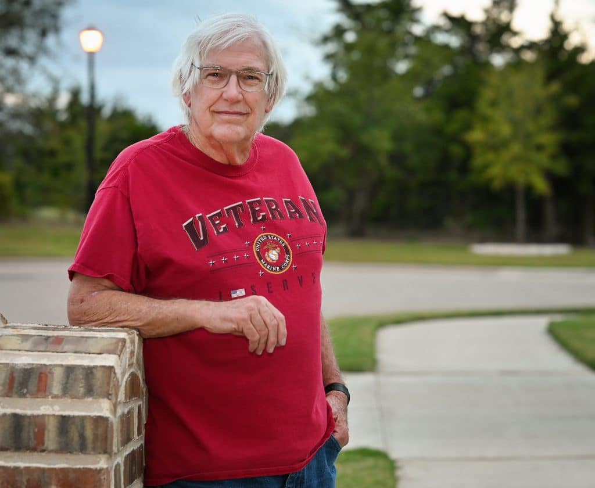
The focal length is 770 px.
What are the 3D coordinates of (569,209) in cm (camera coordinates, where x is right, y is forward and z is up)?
(1377, 3884, 175)

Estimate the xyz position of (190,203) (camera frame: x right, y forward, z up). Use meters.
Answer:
(-0.25, 1.79, 0.10)

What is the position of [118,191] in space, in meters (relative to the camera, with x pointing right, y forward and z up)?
(-0.40, 1.72, 0.12)

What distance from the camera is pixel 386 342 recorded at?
26.3 ft

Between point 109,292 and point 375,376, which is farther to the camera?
point 375,376

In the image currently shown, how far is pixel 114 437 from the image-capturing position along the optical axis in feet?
4.87

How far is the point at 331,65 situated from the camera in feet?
128

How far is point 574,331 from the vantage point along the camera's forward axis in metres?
8.26

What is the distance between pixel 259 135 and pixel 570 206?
39.1 metres

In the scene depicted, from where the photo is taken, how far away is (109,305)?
5.58ft

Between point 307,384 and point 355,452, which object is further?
point 355,452

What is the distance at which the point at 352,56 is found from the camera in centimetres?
3747

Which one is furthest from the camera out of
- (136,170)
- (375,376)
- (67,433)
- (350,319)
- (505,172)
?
(505,172)

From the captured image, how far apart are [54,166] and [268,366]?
112 feet

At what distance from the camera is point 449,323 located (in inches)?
369

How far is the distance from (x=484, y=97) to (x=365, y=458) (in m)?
30.4

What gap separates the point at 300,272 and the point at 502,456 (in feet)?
9.79

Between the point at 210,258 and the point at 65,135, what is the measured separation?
30762 mm

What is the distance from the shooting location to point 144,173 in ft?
5.79

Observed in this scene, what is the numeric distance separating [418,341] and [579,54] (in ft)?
110

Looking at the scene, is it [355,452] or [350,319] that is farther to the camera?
[350,319]

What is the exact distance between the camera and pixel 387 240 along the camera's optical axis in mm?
39250

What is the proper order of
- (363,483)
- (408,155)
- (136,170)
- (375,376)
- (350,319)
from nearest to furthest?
(136,170) → (363,483) → (375,376) → (350,319) → (408,155)
